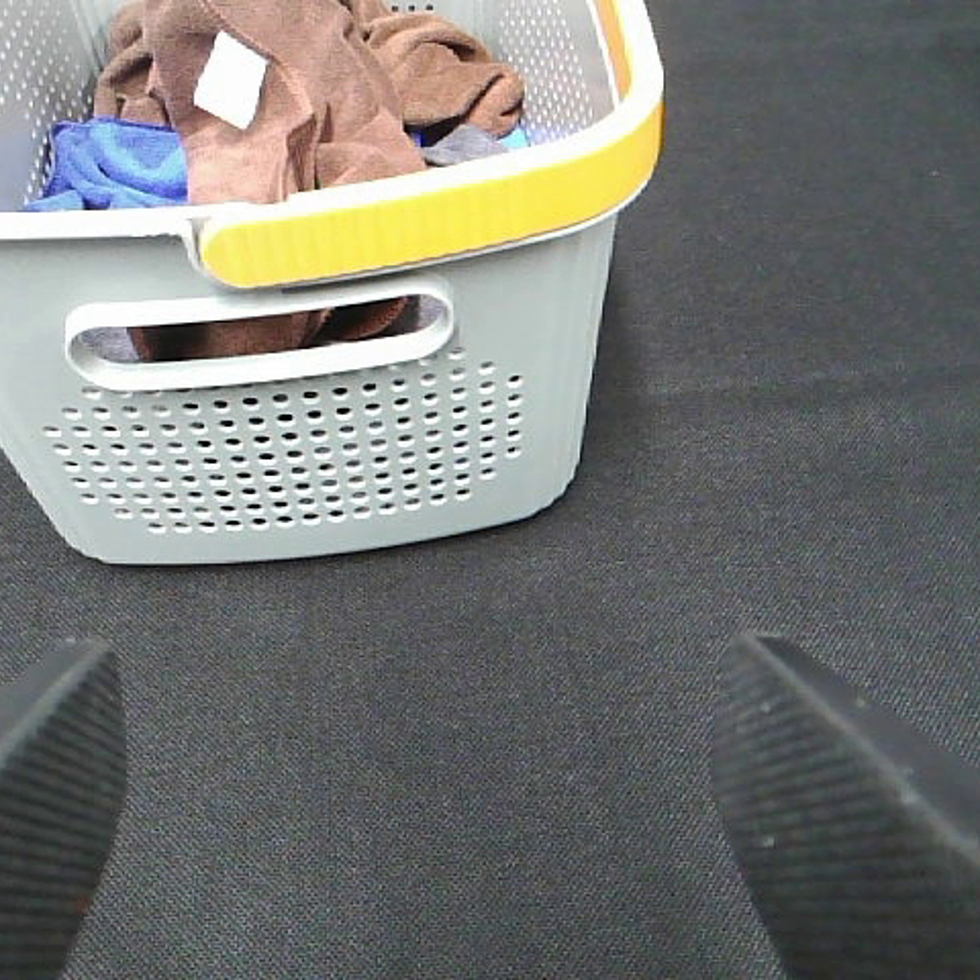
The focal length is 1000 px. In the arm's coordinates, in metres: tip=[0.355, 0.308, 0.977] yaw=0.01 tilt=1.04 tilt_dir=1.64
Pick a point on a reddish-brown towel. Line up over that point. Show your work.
Reddish-brown towel: at (303, 84)
Going straight down, the gripper lands: below the image
Offset right in the image: about -0.064 m
Offset up in the image: about 0.375 m
Image right, in the arm's axes = (cos(yaw), sin(yaw)) = (cos(0.01), sin(0.01)) = (1.000, 0.010)
Image up, in the arm's axes = (-sin(yaw), cos(yaw)) = (-0.010, 1.000)
Move = offset right * image right + offset up * image up = -0.064 * (1.000, 0.010) + 0.375 * (-0.010, 1.000) = (-0.068, 0.374) m
New position = tip + move = (0.355, 0.308) + (-0.068, 0.374) = (0.287, 0.682) m
Distance to move = sqrt((-0.068)^2 + 0.374^2) = 0.380 m
Lined up before the move (within 0.02 m)? 0.380 >= 0.02, so no
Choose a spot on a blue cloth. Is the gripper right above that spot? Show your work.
Blue cloth: at (105, 162)
Going straight down, the gripper lands: below the image
Offset right in the image: about -0.161 m
Offset up in the image: about 0.357 m
Image right, in the arm's axes = (cos(yaw), sin(yaw)) = (cos(0.01), sin(0.01)) = (1.000, 0.010)
Image up, in the arm's axes = (-sin(yaw), cos(yaw)) = (-0.010, 1.000)
Move = offset right * image right + offset up * image up = -0.161 * (1.000, 0.010) + 0.357 * (-0.010, 1.000) = (-0.165, 0.355) m
New position = tip + move = (0.355, 0.308) + (-0.165, 0.355) = (0.190, 0.663) m
Distance to move = sqrt((-0.165)^2 + 0.355^2) = 0.391 m
Lined up (within 0.02 m)? 0.391 >= 0.02, so no
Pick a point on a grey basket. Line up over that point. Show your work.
Grey basket: at (321, 437)
Going straight down, the gripper lands: below the image
Offset right in the image: about -0.045 m
Offset up in the image: about 0.177 m
Image right, in the arm's axes = (cos(yaw), sin(yaw)) = (cos(0.01), sin(0.01)) = (1.000, 0.010)
Image up, in the arm's axes = (-sin(yaw), cos(yaw)) = (-0.010, 1.000)
Move = offset right * image right + offset up * image up = -0.045 * (1.000, 0.010) + 0.177 * (-0.010, 1.000) = (-0.047, 0.177) m
New position = tip + move = (0.355, 0.308) + (-0.047, 0.177) = (0.308, 0.485) m
Distance to move = sqrt((-0.047)^2 + 0.177^2) = 0.183 m
Lined up before the move (within 0.02 m)? 0.183 >= 0.02, so no
